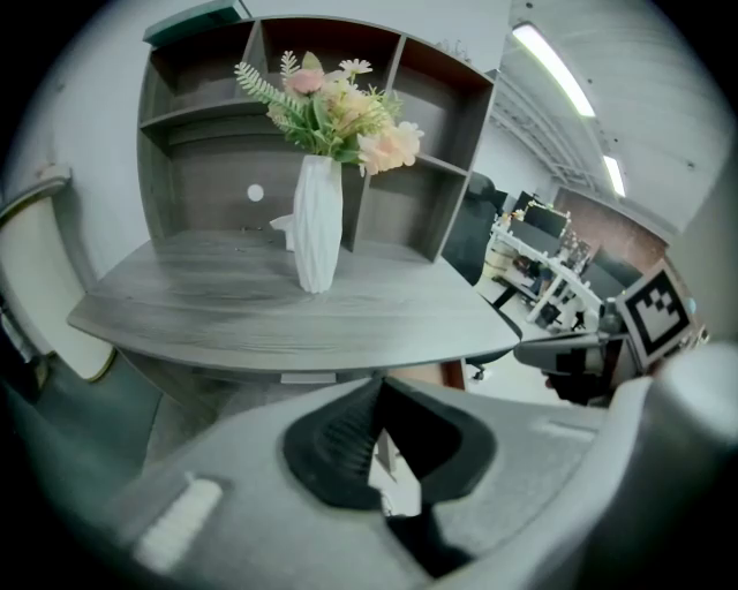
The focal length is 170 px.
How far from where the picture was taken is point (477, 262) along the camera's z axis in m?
0.948

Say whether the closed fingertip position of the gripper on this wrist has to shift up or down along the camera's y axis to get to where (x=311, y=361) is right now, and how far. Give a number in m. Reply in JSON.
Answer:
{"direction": "down", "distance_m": 0.029}

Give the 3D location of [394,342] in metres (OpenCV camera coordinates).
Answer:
(0.029, 0.072, 0.245)

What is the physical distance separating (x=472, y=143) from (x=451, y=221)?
223mm

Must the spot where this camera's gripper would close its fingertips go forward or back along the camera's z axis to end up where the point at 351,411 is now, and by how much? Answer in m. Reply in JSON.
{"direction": "back", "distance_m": 0.038}

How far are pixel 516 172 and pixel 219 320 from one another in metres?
4.663

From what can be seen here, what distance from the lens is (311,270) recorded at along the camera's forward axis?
0.260 metres

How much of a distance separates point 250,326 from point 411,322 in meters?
0.245

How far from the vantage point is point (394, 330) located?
0.265m

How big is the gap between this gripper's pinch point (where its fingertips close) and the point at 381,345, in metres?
0.128

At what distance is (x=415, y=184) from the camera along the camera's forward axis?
48.0 centimetres

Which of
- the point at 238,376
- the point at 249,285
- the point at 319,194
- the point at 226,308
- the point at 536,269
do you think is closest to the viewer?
the point at 319,194

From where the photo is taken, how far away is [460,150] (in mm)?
371

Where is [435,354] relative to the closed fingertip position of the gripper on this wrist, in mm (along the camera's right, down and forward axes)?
(81, 37, 130)

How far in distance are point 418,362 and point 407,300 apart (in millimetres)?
137

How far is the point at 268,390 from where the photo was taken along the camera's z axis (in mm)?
701

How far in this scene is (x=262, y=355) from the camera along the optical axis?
7.21 inches

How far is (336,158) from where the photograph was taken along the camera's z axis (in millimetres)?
180

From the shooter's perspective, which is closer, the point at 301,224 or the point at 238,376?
the point at 301,224

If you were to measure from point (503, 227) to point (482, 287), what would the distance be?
97.5 centimetres

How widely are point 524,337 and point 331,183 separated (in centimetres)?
211.6

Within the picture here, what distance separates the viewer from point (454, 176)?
0.412 metres

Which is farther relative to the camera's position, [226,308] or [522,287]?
[522,287]

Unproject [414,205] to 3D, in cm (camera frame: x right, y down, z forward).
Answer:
(12.8, -28.3, 52.0)

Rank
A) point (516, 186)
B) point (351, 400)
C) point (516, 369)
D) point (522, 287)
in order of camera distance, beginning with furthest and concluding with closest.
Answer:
point (516, 186), point (516, 369), point (522, 287), point (351, 400)

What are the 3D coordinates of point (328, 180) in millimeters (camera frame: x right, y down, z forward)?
(-59, -143, 193)
